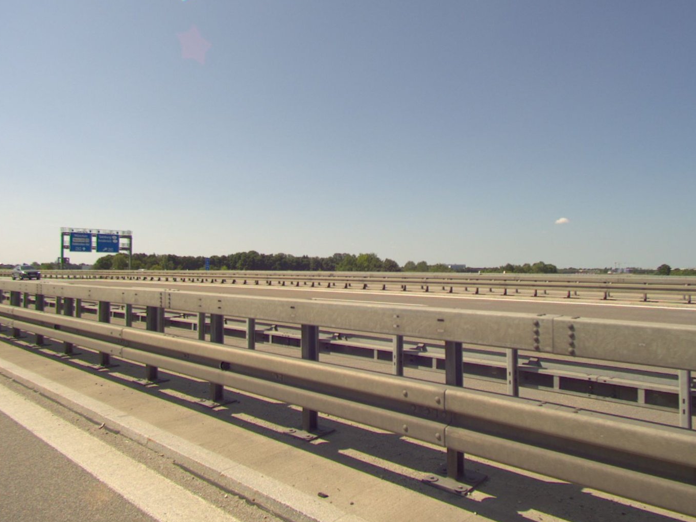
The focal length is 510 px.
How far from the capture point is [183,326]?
9.15m

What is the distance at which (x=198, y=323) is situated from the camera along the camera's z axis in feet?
27.4

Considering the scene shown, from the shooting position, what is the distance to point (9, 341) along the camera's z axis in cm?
910

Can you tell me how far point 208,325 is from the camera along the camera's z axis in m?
8.18

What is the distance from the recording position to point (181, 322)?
28.8ft

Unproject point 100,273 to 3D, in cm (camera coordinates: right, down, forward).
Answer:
(-2715, 127, 5587)

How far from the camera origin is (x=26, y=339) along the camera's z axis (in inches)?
368

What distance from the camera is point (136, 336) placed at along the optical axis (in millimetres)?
12331

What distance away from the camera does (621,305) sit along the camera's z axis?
58.5ft

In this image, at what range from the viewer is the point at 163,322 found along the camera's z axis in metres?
9.11
